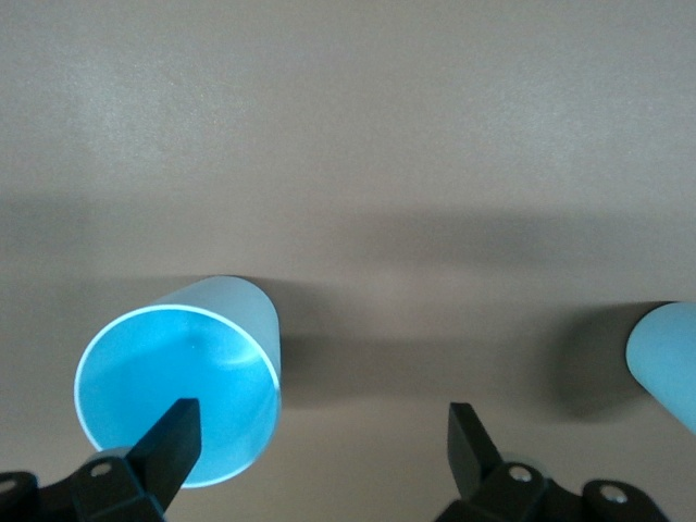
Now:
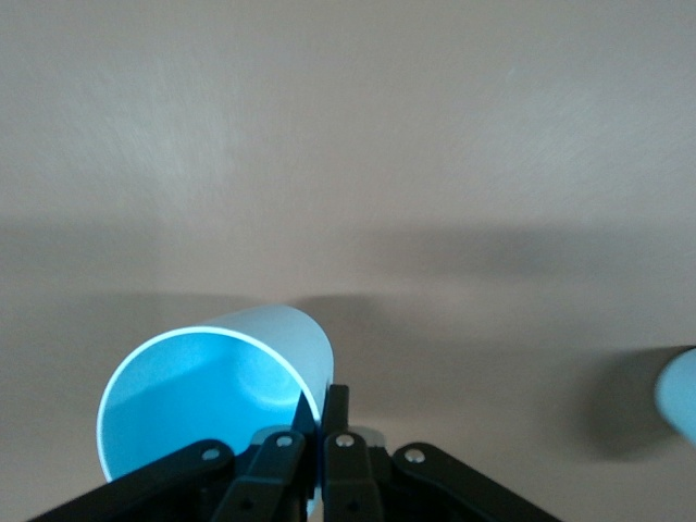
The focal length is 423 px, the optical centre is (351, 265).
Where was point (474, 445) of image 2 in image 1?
[431, 403]
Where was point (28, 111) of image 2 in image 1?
out of view
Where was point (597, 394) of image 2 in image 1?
[563, 351]
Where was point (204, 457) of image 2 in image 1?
on the gripper
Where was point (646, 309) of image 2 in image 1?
[619, 260]
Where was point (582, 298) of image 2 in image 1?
[551, 246]
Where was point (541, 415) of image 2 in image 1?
[502, 373]
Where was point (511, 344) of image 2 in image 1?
[473, 294]
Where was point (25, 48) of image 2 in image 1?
out of view
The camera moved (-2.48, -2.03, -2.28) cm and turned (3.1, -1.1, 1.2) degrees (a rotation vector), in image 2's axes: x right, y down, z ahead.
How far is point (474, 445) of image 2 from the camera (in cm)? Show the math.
In image 1: (431, 403)
Lens distortion: small
Without the rotation = (431, 403) rotated by (-3.1, 1.1, -1.2) degrees = (444, 428)
Disparity in x = 444 − 474 = -30 px
Pixels from centre = 444 − 351 = 93 px
Depth = (focal length × move right − pixels from centre × move ahead) / disparity = (423 × (-2.48) − 93 × (-2.28)) / (-30) = (-1049.04 − (-212.04)) / (-30) = -837 / (-30) = 27.9 cm
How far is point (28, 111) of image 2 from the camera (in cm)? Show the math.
In image 1: out of view, so can't triangulate
Depth by eye ≈ 22.7 cm
